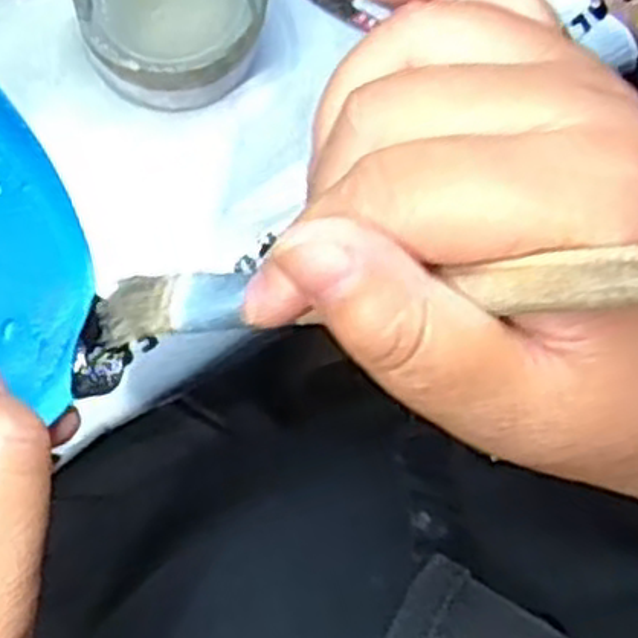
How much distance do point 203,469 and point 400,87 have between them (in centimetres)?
29.5

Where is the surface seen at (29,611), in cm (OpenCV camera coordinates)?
(-6.3, 6.3, 21.8)

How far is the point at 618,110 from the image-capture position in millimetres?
198

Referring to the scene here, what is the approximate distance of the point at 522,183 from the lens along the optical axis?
186 millimetres

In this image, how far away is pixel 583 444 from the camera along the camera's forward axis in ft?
0.68

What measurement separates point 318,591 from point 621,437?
0.13 meters

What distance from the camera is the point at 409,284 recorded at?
0.18 metres

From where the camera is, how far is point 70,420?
0.870ft

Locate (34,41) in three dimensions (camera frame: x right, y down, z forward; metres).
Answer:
(-0.133, -0.130, 0.453)

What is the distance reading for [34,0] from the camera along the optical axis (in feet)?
1.48

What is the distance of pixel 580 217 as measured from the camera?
0.18m

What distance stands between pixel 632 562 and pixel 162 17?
11.72 inches

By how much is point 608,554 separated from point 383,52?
156mm

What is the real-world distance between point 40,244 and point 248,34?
0.19m

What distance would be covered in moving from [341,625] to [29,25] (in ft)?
1.01

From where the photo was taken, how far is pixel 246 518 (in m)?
0.36

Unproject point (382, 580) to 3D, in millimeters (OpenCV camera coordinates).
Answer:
(17, 75, 303)

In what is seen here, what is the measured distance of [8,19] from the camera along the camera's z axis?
45.1 cm
